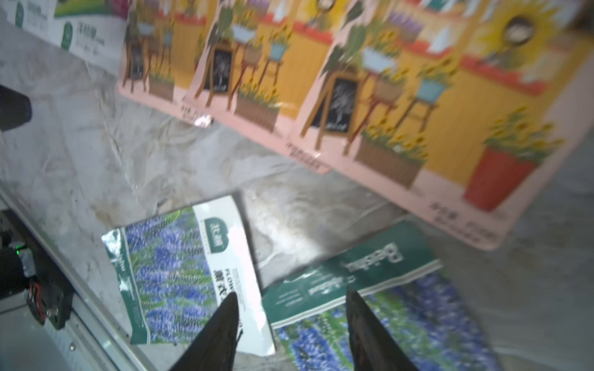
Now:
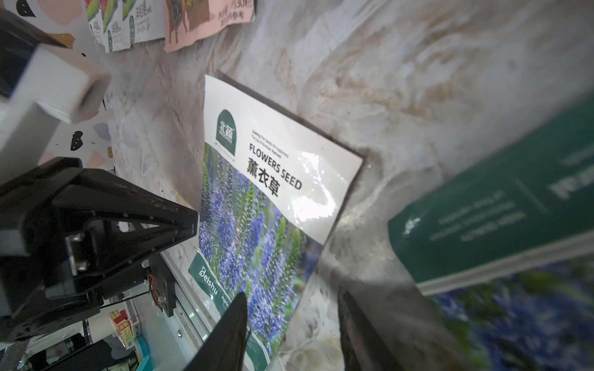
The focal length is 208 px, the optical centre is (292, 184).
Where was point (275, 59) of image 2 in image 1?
[220, 159]
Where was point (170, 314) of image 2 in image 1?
[59, 327]
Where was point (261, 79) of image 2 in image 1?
[208, 165]
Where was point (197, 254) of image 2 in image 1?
[116, 270]
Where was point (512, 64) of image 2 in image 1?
[320, 224]
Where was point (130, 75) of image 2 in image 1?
[48, 68]
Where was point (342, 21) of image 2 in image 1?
[262, 166]
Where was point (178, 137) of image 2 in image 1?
[113, 163]
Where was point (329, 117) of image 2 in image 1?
[249, 211]
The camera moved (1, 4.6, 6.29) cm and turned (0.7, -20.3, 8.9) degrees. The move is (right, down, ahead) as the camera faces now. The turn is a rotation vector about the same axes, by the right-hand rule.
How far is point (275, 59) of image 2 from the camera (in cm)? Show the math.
Same point in image 1: (220, 159)
Lens distortion: small, but non-square pixels can throw off triangulation
Estimated depth ≈ 10.1 cm
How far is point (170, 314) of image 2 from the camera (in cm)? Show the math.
Same point in image 1: (59, 327)
Lens distortion: small, but non-square pixels can throw off triangulation
Estimated depth ≈ 29.7 cm
